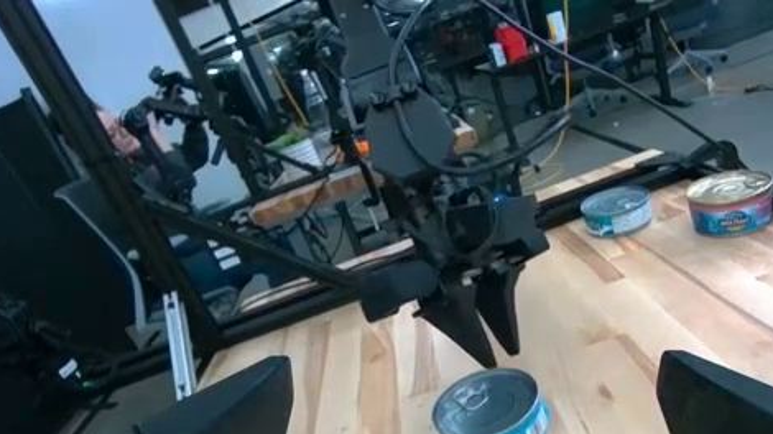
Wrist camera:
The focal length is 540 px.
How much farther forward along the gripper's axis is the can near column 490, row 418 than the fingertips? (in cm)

24.4

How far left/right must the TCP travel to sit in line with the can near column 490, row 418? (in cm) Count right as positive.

2.7

